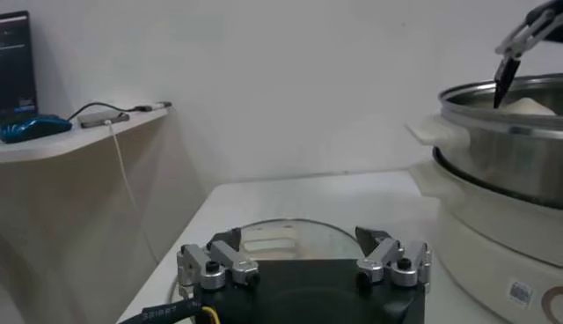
what's the gap in depth from point (x=375, y=224) to point (x=329, y=34)
Use a full sentence.
=> The depth offset of point (x=329, y=34) relative to point (x=375, y=224) is 115 millimetres.
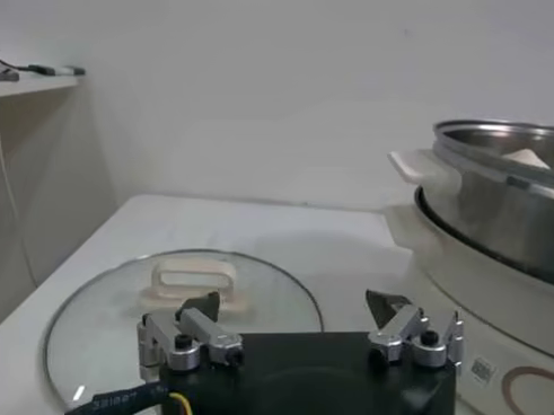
what's the gap in depth from point (x=94, y=272) to point (x=75, y=41)
Use a full sentence.
=> The depth offset of point (x=75, y=41) relative to point (x=94, y=272) is 160 millimetres.
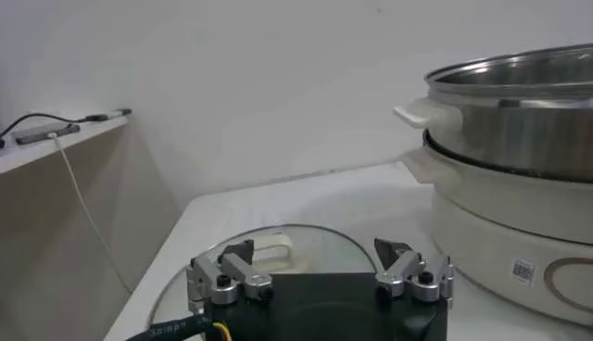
what's the gap in depth from point (x=492, y=240) to point (x=41, y=315)
Use a full sentence.
=> The depth offset of point (x=41, y=315) relative to point (x=492, y=240) is 529 millimetres.
